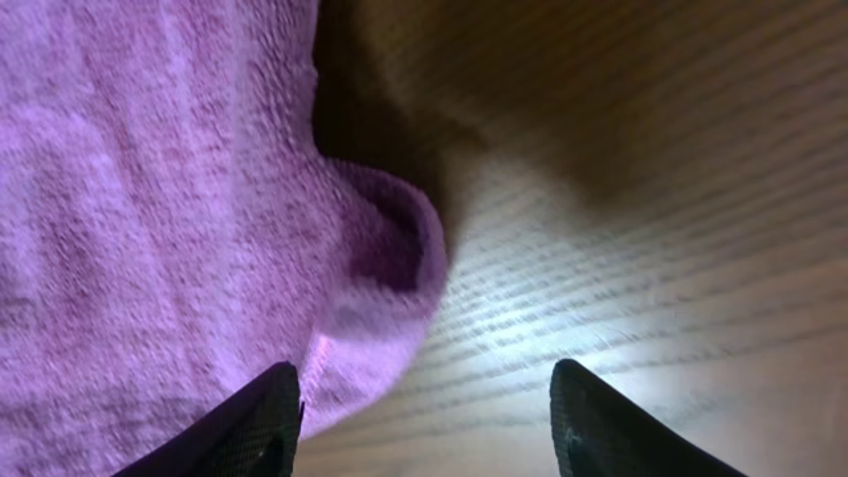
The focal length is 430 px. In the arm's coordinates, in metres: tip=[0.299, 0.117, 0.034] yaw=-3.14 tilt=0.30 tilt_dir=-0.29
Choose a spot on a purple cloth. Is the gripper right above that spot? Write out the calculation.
Purple cloth: pixel (216, 253)
Where the gripper would land: (461, 298)
Error right in the image: about -0.069 m
Error up in the image: about 0.016 m
Image right, in the arm's axes = (cos(yaw), sin(yaw)) = (cos(-3.14), sin(-3.14)) = (-1.000, -0.002)
Image up, in the arm's axes = (-sin(yaw), cos(yaw)) = (0.002, -1.000)
Move = error right * image right + error up * image up = -0.069 * (-1.000, -0.002) + 0.016 * (0.002, -1.000) = (0.069, -0.016) m
Goal = tip + move = (0.299, 0.117) + (0.069, -0.016) = (0.368, 0.101) m
Distance to move = sqrt(0.069^2 + (-0.016)^2) = 0.071 m
Lined up (within 0.02 m)? 0.071 >= 0.02, so no
